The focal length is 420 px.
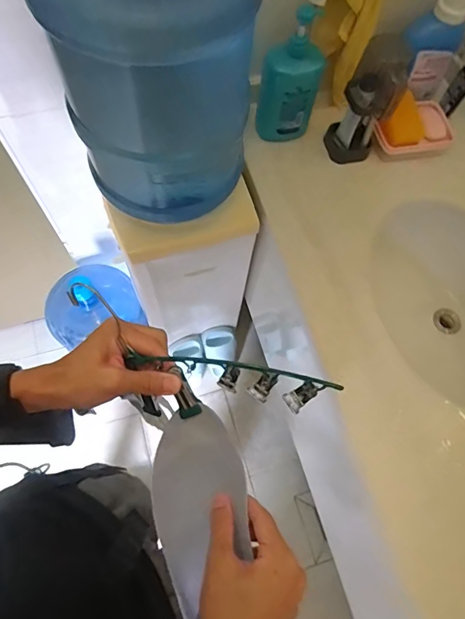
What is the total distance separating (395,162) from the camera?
837mm

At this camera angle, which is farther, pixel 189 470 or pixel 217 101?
pixel 217 101

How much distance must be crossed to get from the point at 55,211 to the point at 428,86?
0.900 m

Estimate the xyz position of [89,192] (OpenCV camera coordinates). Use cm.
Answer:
(-37.1, -30.4, 107.9)

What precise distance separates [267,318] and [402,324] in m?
0.409

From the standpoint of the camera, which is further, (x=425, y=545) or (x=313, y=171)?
(x=425, y=545)

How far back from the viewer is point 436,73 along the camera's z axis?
2.693 feet

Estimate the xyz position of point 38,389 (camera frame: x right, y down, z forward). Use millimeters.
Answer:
(-172, 71, 367)

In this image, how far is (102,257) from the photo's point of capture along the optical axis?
124.9 cm

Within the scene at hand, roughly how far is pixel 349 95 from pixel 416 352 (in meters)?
0.624

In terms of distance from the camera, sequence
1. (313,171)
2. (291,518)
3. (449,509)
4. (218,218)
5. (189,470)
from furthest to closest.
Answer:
(291,518) → (449,509) → (313,171) → (218,218) → (189,470)

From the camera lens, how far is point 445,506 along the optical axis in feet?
3.850

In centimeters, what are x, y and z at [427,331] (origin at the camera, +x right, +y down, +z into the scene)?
(45.5, 5.1, 97.5)

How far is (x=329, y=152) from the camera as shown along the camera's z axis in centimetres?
84.3

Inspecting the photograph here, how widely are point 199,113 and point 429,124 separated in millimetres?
517

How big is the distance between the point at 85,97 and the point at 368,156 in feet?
1.851

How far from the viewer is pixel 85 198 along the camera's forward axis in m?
1.085

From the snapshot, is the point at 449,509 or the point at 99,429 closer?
the point at 449,509

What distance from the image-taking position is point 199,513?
392 mm

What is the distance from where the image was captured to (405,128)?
76.5 centimetres

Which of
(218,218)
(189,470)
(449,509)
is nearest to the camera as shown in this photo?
(189,470)

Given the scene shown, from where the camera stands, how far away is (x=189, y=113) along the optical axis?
0.556m

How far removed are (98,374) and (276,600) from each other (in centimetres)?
22.6
